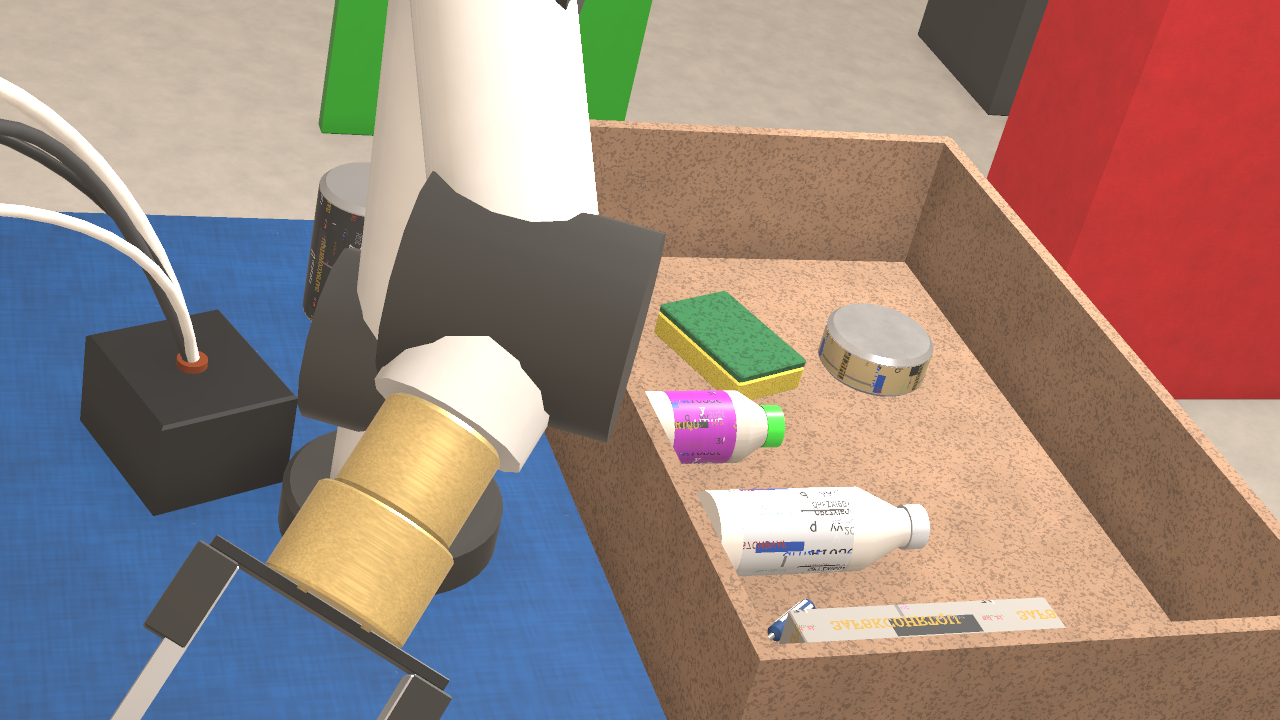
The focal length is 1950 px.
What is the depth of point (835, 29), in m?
4.607
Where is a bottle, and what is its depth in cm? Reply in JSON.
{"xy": [810, 528], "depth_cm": 125.0}
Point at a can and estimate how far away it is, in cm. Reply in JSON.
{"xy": [875, 349], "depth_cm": 147.6}
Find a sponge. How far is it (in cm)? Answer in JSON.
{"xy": [729, 345], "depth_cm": 145.2}
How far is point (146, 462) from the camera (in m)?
1.190
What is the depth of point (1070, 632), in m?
1.101
